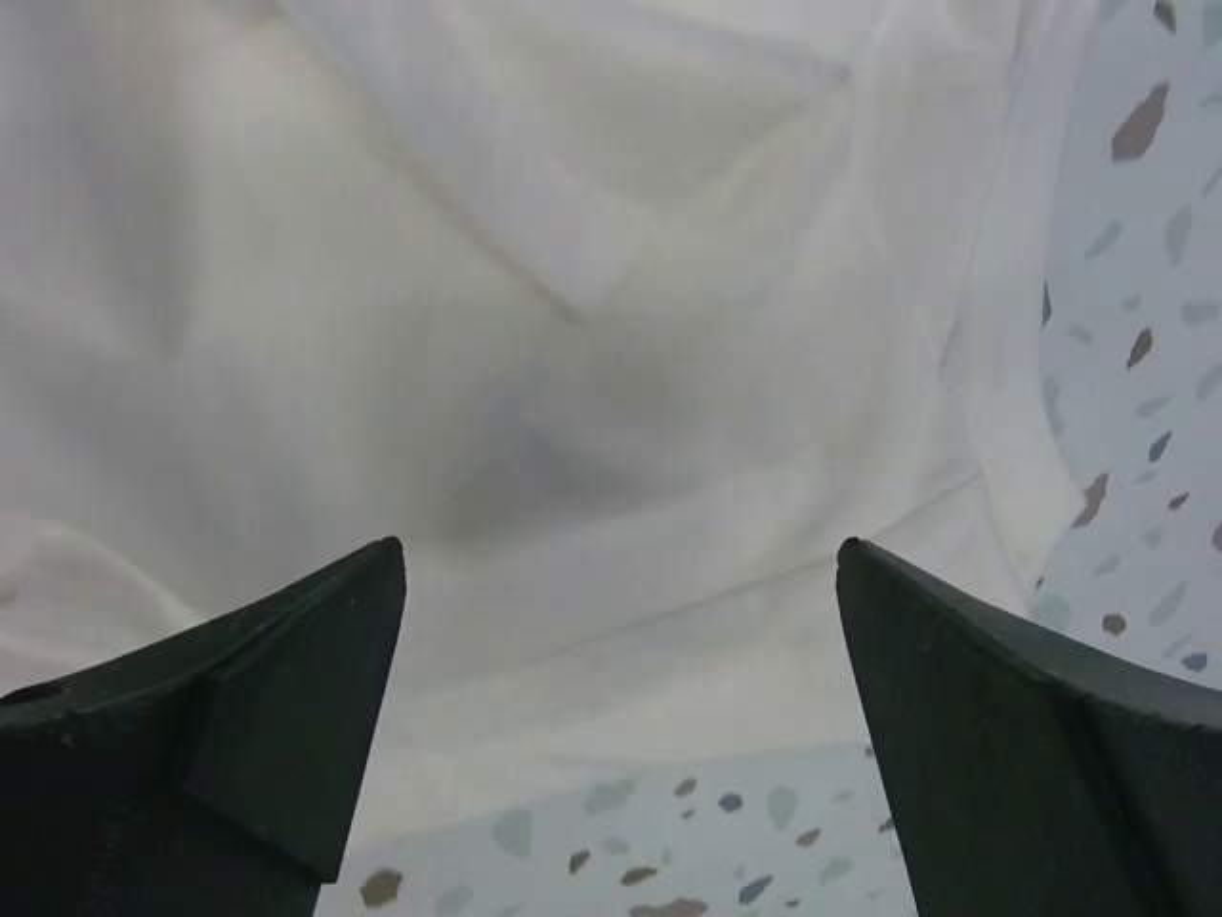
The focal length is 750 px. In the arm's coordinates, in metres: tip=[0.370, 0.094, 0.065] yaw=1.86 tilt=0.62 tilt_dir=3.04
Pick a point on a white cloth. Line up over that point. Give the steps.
White cloth: pixel (569, 295)
Where the gripper would land: (567, 477)
Error right in the picture ≈ 0.001 m
Error up in the picture ≈ 0.047 m
Picture right, in the arm's axes = (cos(yaw), sin(yaw)) = (cos(1.86), sin(1.86)) = (-0.285, 0.958)
Picture up, in the arm's axes = (-sin(yaw), cos(yaw)) = (-0.958, -0.285)
Move = error right * picture right + error up * picture up = 0.001 * (-0.285, 0.958) + 0.047 * (-0.958, -0.285) = (-0.045, -0.012) m
Target = tip + move = (0.370, 0.094) + (-0.045, -0.012) = (0.325, 0.082) m
Length of the move = sqrt((-0.045)^2 + (-0.012)^2) = 0.047 m
Lined up before the move (within 0.02 m)? 0.047 >= 0.02, so no
